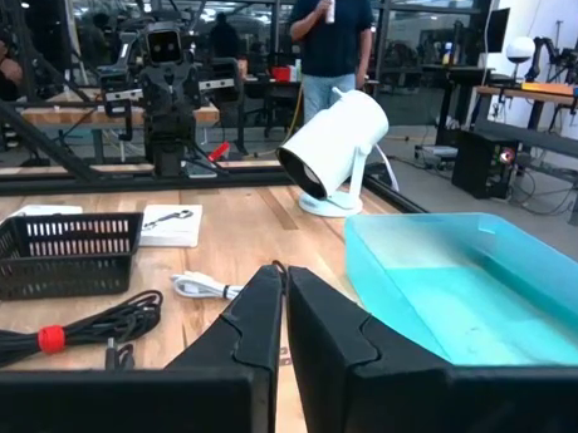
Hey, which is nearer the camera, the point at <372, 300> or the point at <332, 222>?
The point at <372, 300>.
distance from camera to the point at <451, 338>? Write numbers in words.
Thirty-nine centimetres.
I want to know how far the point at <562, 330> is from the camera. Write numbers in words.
Forty-one centimetres.
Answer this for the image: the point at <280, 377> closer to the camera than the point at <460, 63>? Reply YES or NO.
YES.
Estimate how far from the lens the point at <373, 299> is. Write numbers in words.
Forty-one centimetres.
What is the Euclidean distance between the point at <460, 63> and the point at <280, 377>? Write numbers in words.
Four hundred thirty-three centimetres.
